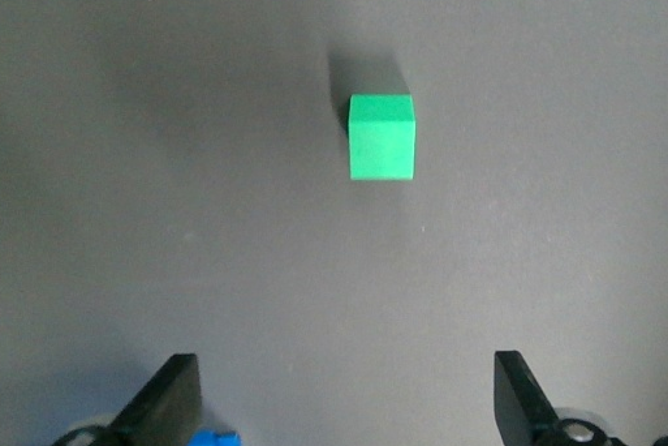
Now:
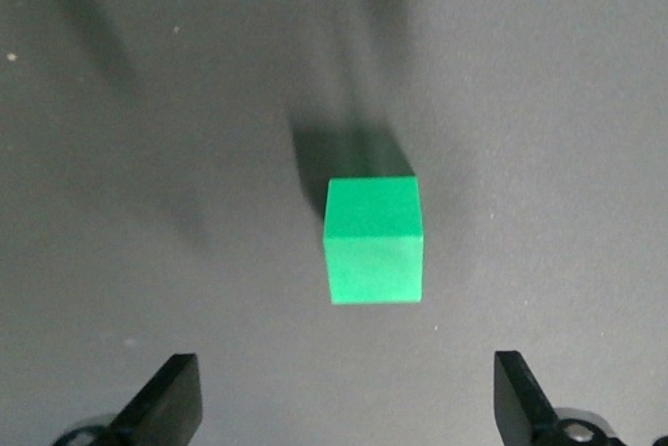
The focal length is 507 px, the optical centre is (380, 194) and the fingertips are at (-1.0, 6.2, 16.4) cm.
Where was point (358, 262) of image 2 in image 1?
[370, 142]
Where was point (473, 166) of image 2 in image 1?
[450, 87]
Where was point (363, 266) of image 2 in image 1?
[373, 146]
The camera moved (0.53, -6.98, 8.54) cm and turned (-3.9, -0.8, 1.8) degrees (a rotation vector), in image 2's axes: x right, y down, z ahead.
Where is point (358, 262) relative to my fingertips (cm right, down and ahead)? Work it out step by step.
Same point in image 1: (370, 142)
Lens distortion: small
Corrected for the turn = (370, 142) rotated by (3.9, 0.8, -1.8) degrees = (375, 107)
Shift in y = 107 - 262 = -155 px
Pixels from centre = 107 - 194 = -87 px
Depth = (focal length * move down - pixels from centre * move ahead) / shift = (507 * (-6.98) - (-87) * 8.54) / (-155) = (-3538.86 - (-742.98)) / (-155) = -2795.88 / (-155) = 18.0 cm
Right of the camera = (x - centre x) * depth / focal length = (358 - 380) * 18.0 / 507 = -0.8 cm
Down from the camera = (y - centre y) * depth / focal length = (262 - 194) * 18.0 / 507 = 2.4 cm
Offset = (right, down, depth) - fingertips = (-0.8, 2.4, 18.0) - (-1.0, 6.2, 16.4) = (0.2, -3.8, 1.6) cm
Between the fingers? no
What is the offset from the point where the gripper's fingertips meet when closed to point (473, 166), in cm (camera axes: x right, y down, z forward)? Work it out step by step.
Same point in image 1: (450, 87)
Lens distortion: small
Corrected for the turn = (450, 87) rotated by (3.9, 0.8, -1.8) degrees = (454, 48)
Shift in y = 48 - 166 = -118 px
Pixels from centre = 48 - 194 = -146 px
Depth = (focal length * move down - pixels from centre * move ahead) / shift = (507 * (-6.98) - (-146) * 8.54) / (-118) = (-3538.86 - (-1246.84)) / (-118) = -2292.02 / (-118) = 19.4 cm
Right of the camera = (x - centre x) * depth / focal length = (473 - 380) * 19.4 / 507 = 3.6 cm
Down from the camera = (y - centre y) * depth / focal length = (166 - 194) * 19.4 / 507 = -1.1 cm
Offset = (right, down, depth) - fingertips = (3.6, -1.1, 19.4) - (-1.0, 6.2, 16.4) = (4.6, -7.3, 3.0) cm
Between the fingers? no
